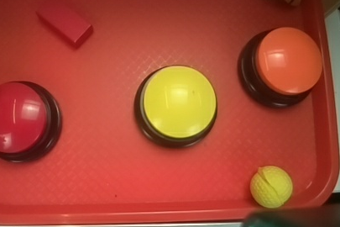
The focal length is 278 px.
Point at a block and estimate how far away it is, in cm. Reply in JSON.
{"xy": [65, 21], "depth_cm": 29.4}
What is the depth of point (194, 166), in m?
0.295
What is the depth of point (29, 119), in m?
0.269
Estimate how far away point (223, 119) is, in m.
0.299
